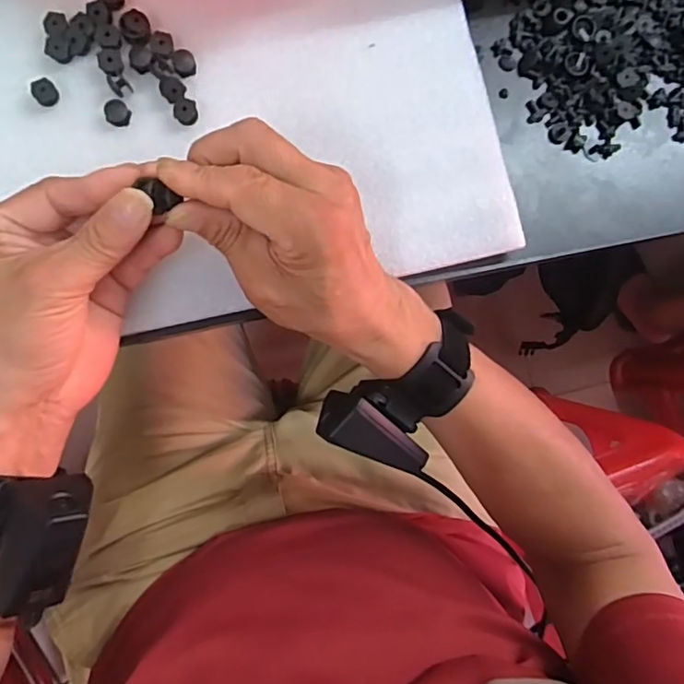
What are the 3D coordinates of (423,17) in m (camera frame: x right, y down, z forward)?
(0.052, -0.208, 0.362)

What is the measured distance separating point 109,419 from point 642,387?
1.015 metres

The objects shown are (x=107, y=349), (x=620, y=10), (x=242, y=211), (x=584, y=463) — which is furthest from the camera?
(x=620, y=10)

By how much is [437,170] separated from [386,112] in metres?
0.048

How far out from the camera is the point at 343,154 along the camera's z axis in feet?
1.136

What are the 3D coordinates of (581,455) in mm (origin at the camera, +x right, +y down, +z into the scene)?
(148, 70, 349)

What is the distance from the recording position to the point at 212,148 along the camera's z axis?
0.258 meters

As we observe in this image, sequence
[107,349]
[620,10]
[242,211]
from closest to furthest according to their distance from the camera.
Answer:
[242,211], [107,349], [620,10]

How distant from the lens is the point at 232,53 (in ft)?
1.140

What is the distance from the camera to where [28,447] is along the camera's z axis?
0.917 feet

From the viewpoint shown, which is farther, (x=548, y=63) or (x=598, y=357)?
(x=598, y=357)

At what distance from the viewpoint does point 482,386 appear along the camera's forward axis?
331mm

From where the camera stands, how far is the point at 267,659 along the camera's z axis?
1.036 ft

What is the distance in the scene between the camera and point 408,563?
1.245 feet

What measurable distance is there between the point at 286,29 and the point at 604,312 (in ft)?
2.142

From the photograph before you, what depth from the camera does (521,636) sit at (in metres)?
0.355

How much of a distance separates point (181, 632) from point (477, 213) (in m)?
0.308

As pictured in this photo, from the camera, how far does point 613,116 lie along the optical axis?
382mm

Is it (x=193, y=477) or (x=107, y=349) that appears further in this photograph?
(x=193, y=477)

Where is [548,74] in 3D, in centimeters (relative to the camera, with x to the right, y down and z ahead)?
(14.0, -18.1, 38.1)

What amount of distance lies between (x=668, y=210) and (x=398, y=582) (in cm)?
30.9
